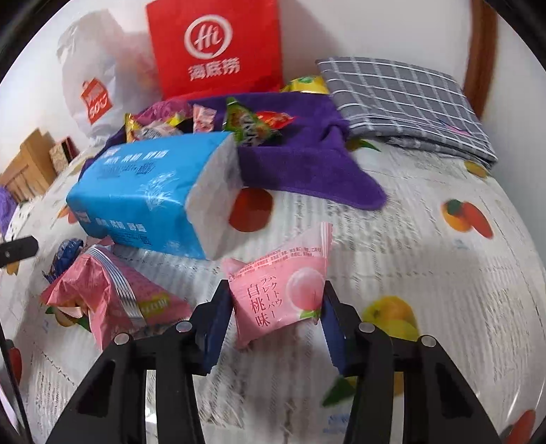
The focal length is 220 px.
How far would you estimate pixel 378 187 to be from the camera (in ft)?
0.57

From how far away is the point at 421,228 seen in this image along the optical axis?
0.15 m

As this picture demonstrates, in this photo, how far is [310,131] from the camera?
26.1 cm

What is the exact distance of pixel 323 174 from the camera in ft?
0.56

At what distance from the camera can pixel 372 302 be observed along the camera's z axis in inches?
4.59

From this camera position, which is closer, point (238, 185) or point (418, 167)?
point (238, 185)

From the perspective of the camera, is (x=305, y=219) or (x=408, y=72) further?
(x=408, y=72)

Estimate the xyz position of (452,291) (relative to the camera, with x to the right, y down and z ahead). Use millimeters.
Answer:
(131, 49, 111)

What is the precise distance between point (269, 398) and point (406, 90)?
46.7 cm

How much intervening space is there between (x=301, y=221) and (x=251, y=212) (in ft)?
0.13

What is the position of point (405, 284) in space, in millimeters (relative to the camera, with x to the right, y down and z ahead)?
(89, 41, 122)

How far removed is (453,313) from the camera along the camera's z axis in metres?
0.10

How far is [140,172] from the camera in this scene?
0.412 ft

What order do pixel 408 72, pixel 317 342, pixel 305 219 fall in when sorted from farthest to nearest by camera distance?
pixel 408 72
pixel 305 219
pixel 317 342

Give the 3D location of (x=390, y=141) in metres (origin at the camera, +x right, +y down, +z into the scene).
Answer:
(0.157, -0.109, 0.245)

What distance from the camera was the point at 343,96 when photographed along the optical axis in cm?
26.3

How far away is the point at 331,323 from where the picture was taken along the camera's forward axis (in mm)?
84

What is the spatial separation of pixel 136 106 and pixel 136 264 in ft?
1.19

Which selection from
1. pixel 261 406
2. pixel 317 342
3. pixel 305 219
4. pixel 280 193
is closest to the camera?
pixel 261 406

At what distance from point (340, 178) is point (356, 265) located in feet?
0.24

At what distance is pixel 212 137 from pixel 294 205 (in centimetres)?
8.6

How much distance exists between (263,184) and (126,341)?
0.529ft

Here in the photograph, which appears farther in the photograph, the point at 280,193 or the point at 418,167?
the point at 418,167
